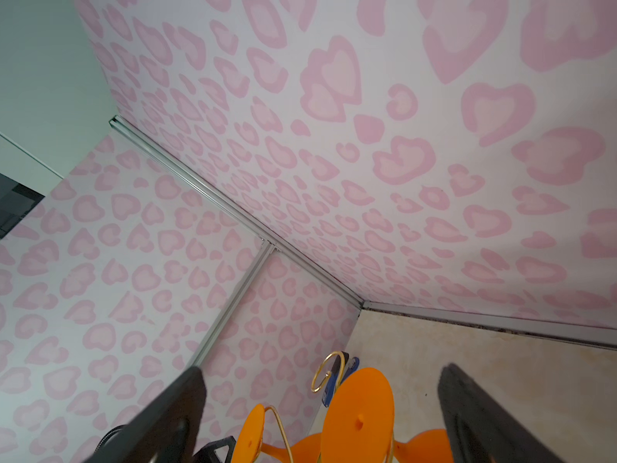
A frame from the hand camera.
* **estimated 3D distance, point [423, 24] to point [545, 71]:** 10.1 centimetres.
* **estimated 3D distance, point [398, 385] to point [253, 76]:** 65.7 centimetres.
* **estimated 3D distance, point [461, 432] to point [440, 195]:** 32.3 centimetres.
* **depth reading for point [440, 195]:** 35.2 centimetres.
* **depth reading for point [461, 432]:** 7.9 centimetres.
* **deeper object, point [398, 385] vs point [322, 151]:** Point [398, 385].
